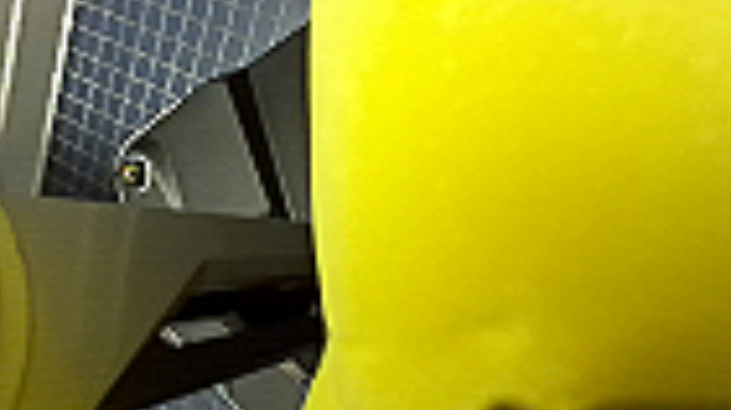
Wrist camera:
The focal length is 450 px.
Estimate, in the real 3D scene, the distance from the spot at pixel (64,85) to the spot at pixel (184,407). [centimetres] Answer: Just about 76.8 cm.
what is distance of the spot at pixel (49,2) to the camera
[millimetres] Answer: It's roughly 904 mm from the lens.
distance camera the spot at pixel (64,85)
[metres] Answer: Its depth is about 0.992 m.
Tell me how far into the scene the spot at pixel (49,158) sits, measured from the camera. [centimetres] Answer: I'd estimate 104.8 cm.
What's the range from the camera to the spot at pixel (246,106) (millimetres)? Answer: Roughly 549 mm.
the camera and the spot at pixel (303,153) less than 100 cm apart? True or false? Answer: True
